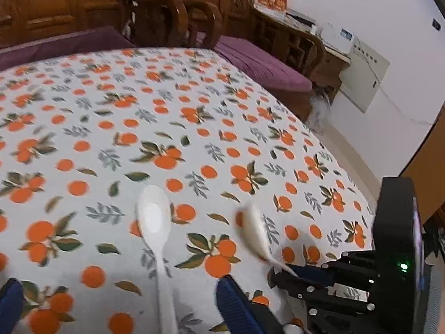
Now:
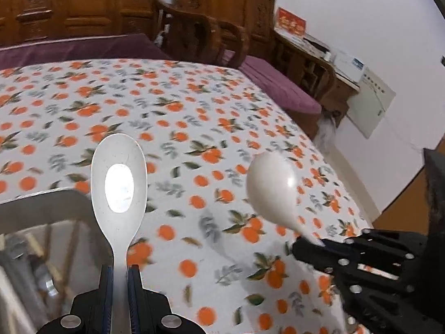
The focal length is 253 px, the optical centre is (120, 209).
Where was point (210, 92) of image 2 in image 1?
[174, 79]
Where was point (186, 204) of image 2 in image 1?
[124, 232]
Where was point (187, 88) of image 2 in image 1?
[145, 77]
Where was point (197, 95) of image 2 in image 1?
[156, 84]
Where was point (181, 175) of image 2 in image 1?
[121, 193]
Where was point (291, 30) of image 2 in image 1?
[272, 6]
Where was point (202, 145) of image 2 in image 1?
[156, 146]
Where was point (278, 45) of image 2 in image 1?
[259, 22]
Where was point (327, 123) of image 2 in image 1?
[320, 100]
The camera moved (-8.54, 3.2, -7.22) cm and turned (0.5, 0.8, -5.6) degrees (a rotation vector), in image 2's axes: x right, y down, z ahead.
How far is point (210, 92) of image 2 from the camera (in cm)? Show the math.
In image 1: (174, 79)
Lens distortion: too large to triangulate
Estimated depth ≈ 51.1 cm
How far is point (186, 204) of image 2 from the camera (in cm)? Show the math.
In image 1: (124, 232)
Lens distortion: small
With the camera's turn undone = (124, 232) rotated by (-0.5, -0.8, 5.6) degrees = (118, 234)
Disparity in x = 118 − 186 = -68 px
Pixels from centre = 118 − 120 = -2 px
Depth = (focal length × move right − pixels from centre × move ahead) / disparity = (253 × (-8.54) − (-2) × (-7.22)) / (-68) = (-2160.62 − 14.44) / (-68) = -2175.06 / (-68) = 32.0 cm
